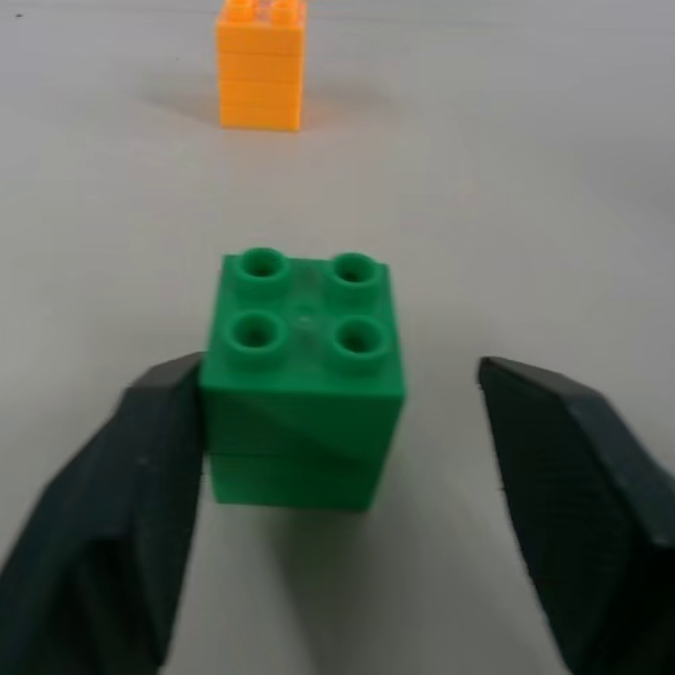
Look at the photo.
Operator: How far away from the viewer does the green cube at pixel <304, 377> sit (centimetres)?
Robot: 8.2
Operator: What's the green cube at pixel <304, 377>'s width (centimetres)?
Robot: 3.1
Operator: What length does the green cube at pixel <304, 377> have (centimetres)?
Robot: 4.6
